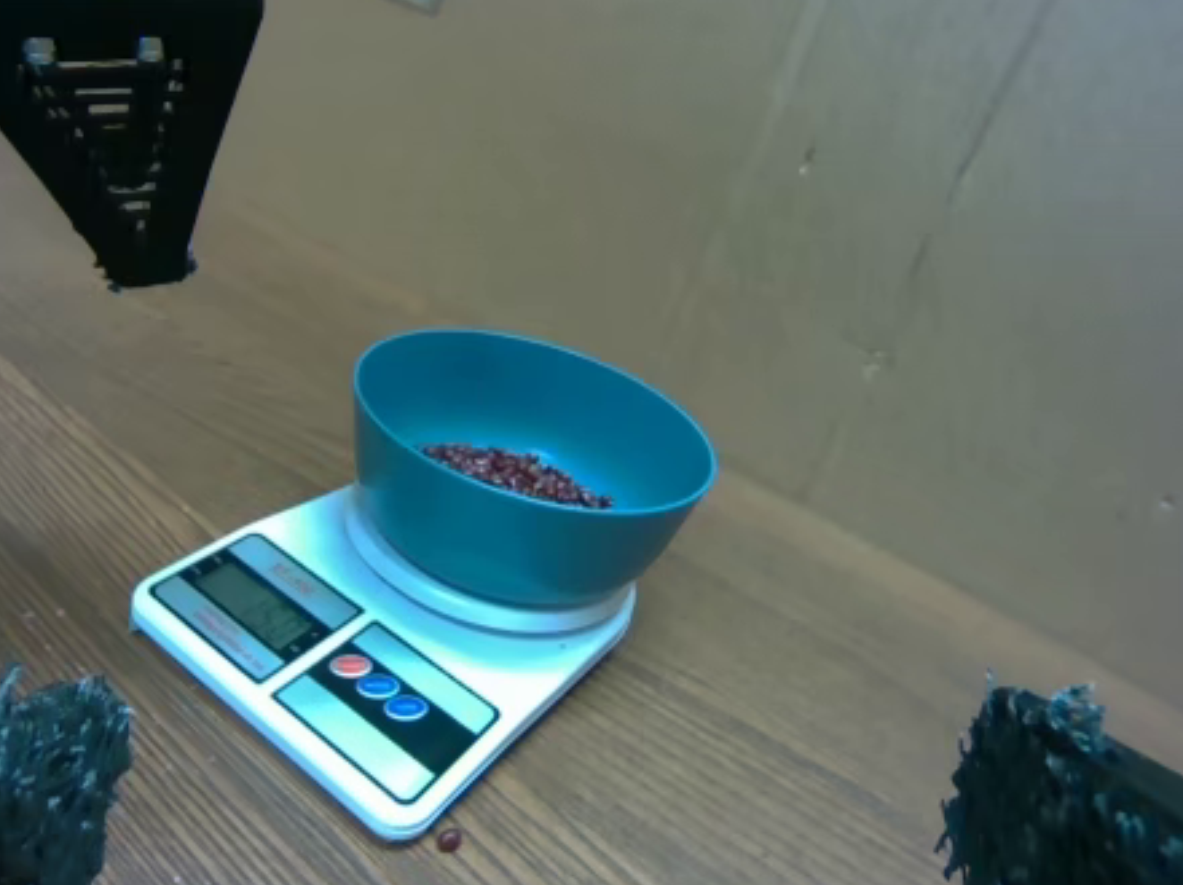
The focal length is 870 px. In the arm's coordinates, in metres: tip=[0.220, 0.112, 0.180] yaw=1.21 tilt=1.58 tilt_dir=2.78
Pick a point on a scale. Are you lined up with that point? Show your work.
Scale: pixel (387, 674)
Going straight down, the gripper lands: below the picture
Offset right in the picture ≈ -0.014 m
Offset up in the picture ≈ 0.193 m
Picture right, in the arm's axes = (cos(yaw), sin(yaw)) = (cos(1.21), sin(1.21)) = (0.353, 0.936)
Picture up, in the arm's axes = (-sin(yaw), cos(yaw)) = (-0.936, 0.353)
Move = offset right · picture right + offset up · picture up = -0.014 · (0.353, 0.936) + 0.193 · (-0.936, 0.353) = (-0.186, 0.055) m
New position = tip + move = (0.220, 0.112) + (-0.186, 0.055) = (0.034, 0.167) m
Length of the move = √((-0.186)² + 0.055²) = 0.194 m
Lined up (within 0.02 m)? 0.194 ≥ 0.02, so no
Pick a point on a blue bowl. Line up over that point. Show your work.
Blue bowl: pixel (454, 387)
Going straight down, the gripper lands: below the picture
Offset right in the picture ≈ -0.019 m
Offset up in the picture ≈ 0.351 m
Picture right, in the arm's axes = (cos(yaw), sin(yaw)) = (cos(1.21), sin(1.21)) = (0.353, 0.936)
Picture up, in the arm's axes = (-sin(yaw), cos(yaw)) = (-0.936, 0.353)
Move = offset right · picture right + offset up · picture up = -0.019 · (0.353, 0.936) + 0.351 · (-0.936, 0.353) = (-0.335, 0.106) m
New position = tip + move = (0.220, 0.112) + (-0.335, 0.106) = (-0.115, 0.218) m
Length of the move = √((-0.335)² + 0.106²) = 0.351 m
Already lined up (within 0.02 m)? 0.351 ≥ 0.02, so no
